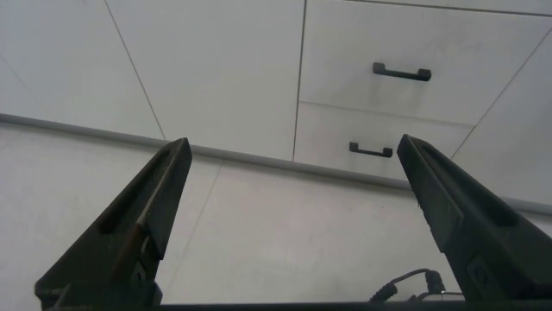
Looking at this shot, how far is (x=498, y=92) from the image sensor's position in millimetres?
522

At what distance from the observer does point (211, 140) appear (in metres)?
0.79

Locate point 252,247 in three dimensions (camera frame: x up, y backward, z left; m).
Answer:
(-0.229, -0.735, 0.059)

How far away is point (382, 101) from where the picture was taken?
0.58 meters

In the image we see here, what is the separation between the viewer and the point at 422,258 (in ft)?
2.37

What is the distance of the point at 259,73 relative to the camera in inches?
23.36

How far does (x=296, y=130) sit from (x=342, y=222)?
0.968 feet

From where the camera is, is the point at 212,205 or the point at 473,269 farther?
the point at 212,205

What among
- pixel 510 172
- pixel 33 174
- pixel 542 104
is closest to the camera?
pixel 542 104

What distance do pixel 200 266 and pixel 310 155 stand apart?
15.66 inches

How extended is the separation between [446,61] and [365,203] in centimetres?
44.5

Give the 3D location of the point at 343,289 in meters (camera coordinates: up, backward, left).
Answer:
(-0.313, -0.674, -0.166)

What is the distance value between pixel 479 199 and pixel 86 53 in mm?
787

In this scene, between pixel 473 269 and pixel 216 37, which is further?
pixel 216 37

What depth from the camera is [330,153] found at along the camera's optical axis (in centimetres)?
73.1

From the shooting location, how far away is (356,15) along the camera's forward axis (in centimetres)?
46.7

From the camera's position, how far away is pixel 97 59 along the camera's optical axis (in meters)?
0.65

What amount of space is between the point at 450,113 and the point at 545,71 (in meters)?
0.15

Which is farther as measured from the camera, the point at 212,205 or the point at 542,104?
the point at 212,205

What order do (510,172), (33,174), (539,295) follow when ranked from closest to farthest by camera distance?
(539,295)
(510,172)
(33,174)

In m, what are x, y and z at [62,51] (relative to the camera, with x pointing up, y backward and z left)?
(0.253, -0.651, 0.496)

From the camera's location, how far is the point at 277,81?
23.53 inches

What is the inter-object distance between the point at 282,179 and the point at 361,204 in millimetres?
245
